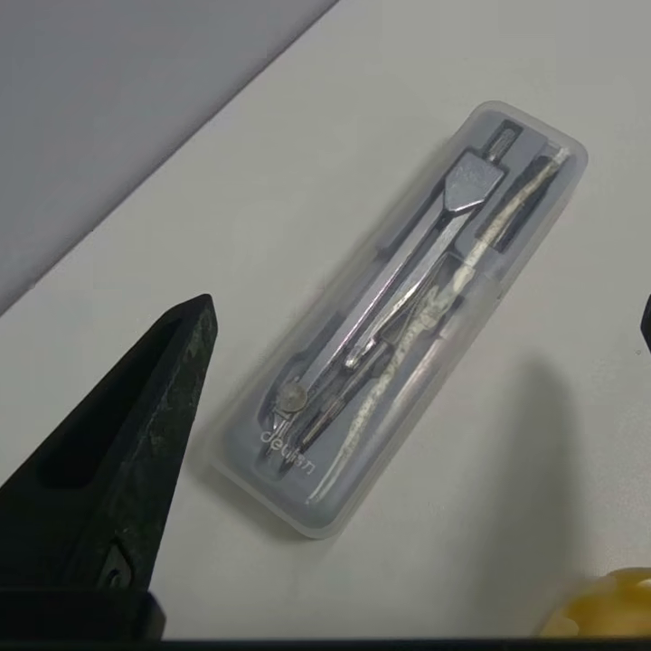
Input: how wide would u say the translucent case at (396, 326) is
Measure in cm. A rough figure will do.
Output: 4 cm
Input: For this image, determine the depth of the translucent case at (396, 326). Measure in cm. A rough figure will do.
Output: 16 cm
